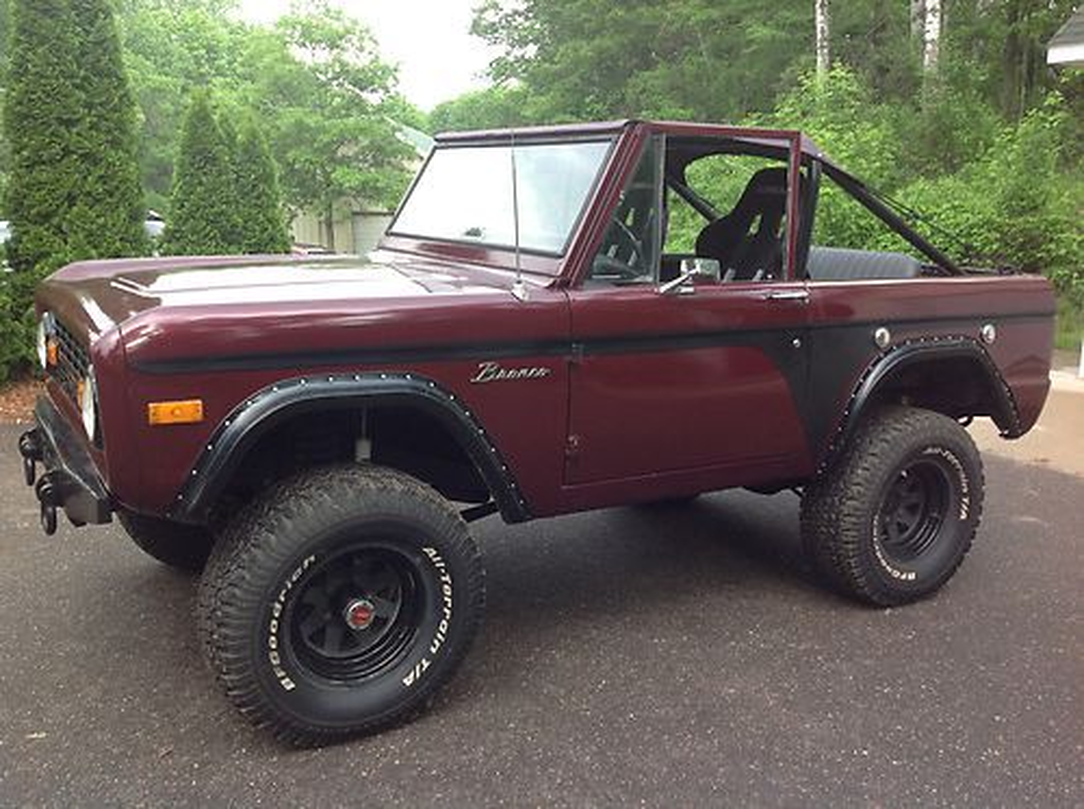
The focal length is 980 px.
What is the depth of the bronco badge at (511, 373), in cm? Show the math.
Edge pixels: (470, 377), (552, 371)
Real size ≈ 24.8 cm
Size in pixels = √((552 - 470)² + (377 - 371)²) = 82 px
Depth = focal length · real size / size in pixels = 980 · 24.8 / 82 = 296.4 cm
